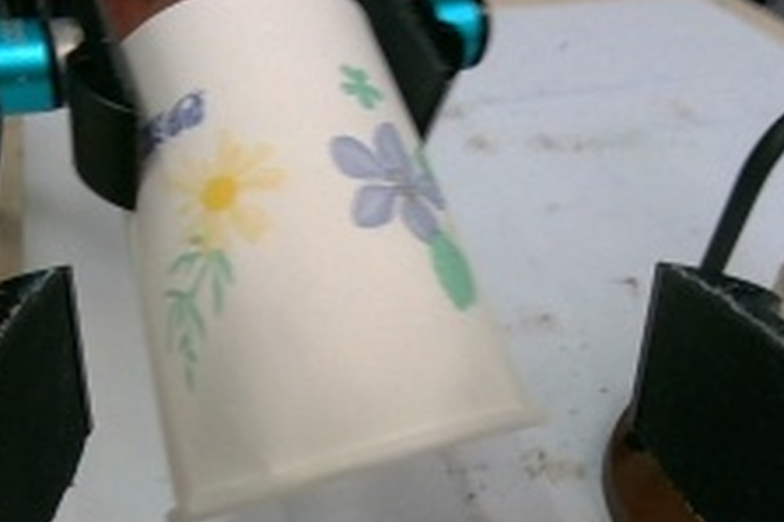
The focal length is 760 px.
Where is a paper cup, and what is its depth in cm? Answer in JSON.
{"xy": [334, 366], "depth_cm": 10.1}
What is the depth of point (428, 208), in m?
0.12
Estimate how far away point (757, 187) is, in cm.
18.6
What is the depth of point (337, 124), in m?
0.12
